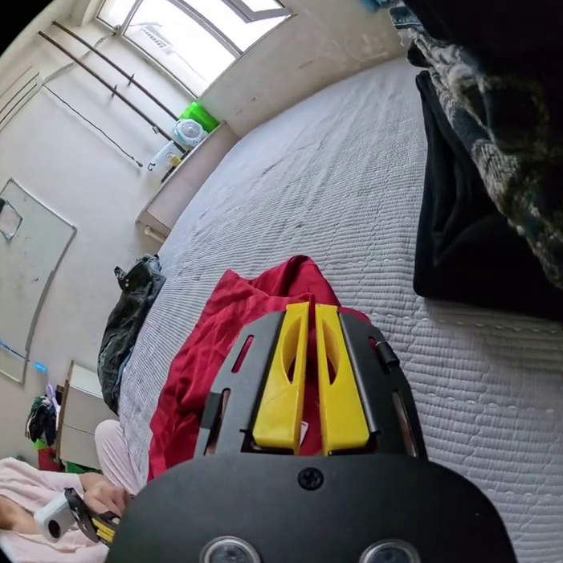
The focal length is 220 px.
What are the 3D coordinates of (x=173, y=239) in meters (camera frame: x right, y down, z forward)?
(-0.636, -0.250, 1.256)

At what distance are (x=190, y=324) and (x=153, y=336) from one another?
0.925 feet

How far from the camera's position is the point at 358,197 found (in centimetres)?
35.9

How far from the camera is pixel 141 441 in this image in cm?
44.5

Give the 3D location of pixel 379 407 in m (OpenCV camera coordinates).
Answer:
(0.030, 0.040, 0.059)

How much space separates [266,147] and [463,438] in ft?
4.136

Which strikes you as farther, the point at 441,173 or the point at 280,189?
the point at 280,189

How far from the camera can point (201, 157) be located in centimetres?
175.2

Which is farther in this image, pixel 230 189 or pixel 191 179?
pixel 191 179

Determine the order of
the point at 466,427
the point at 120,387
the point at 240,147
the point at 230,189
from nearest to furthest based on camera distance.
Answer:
1. the point at 466,427
2. the point at 120,387
3. the point at 230,189
4. the point at 240,147

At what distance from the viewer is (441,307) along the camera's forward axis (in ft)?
0.595

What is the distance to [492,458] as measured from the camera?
0.273 feet

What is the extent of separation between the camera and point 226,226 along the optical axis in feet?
2.415

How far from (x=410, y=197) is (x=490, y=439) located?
0.312m

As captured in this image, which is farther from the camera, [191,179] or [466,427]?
[191,179]

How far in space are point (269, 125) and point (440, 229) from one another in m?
1.697

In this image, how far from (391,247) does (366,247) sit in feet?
0.121

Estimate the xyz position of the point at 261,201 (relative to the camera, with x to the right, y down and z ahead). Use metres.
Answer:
(-0.062, -0.229, 0.636)

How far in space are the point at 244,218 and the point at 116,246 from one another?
157.2cm

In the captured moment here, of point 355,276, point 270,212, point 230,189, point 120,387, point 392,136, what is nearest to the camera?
point 355,276

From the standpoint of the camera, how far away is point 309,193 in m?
0.481

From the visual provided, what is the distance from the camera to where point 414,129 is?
365mm

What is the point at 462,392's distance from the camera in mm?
131
